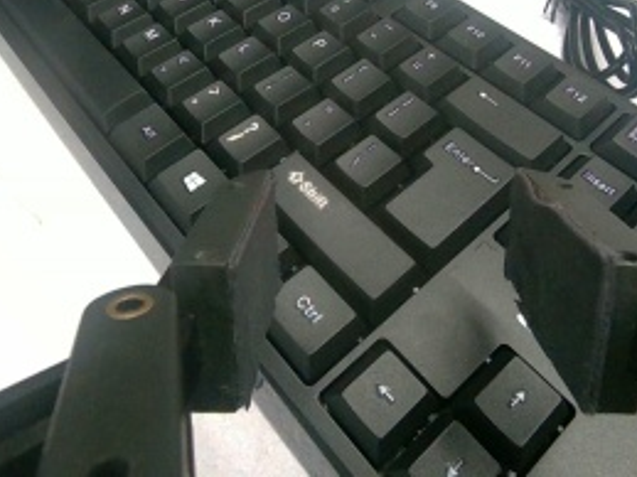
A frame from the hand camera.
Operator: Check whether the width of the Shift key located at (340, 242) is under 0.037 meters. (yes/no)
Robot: yes
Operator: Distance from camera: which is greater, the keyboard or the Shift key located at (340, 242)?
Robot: the keyboard
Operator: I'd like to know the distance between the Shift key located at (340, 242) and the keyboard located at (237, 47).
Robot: around 0.078 meters
